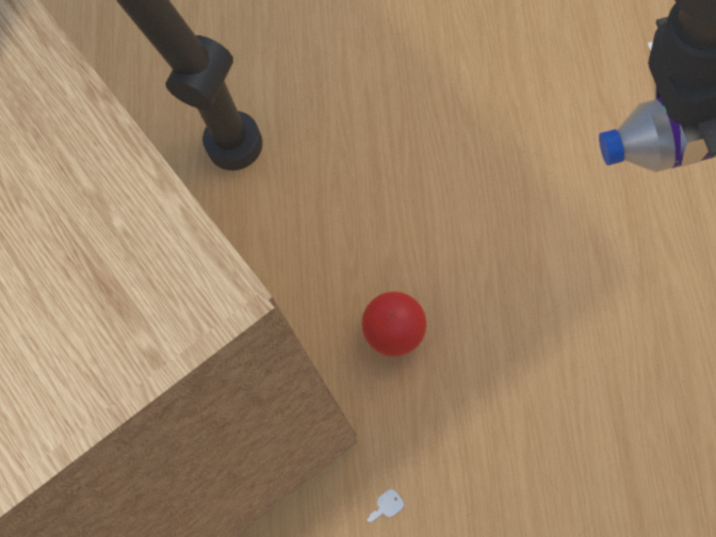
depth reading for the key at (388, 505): 1091 mm
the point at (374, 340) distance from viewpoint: 1103 mm
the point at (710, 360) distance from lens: 1115 mm
